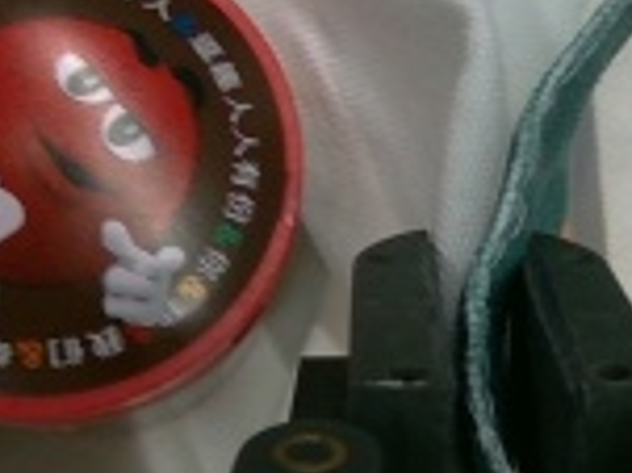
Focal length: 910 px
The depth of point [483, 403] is 0.088 m.
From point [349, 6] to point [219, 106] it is 0.022 m.
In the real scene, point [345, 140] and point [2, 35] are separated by 0.046 m, point to point.
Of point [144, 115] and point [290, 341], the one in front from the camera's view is point [144, 115].
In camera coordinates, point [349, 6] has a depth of 0.119 m.
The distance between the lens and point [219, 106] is 0.117 m.
